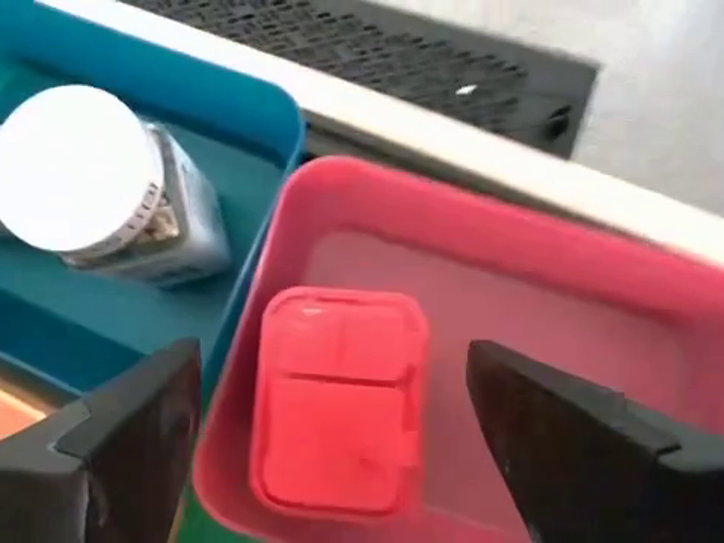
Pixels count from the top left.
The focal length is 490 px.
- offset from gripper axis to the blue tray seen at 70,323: 12.1 cm left and 5.1 cm down.
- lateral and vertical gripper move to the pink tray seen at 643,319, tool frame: 14.5 cm right and 3.8 cm down.
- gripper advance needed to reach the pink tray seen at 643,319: 10.1 cm.
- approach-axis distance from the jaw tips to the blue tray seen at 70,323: 12.2 cm.
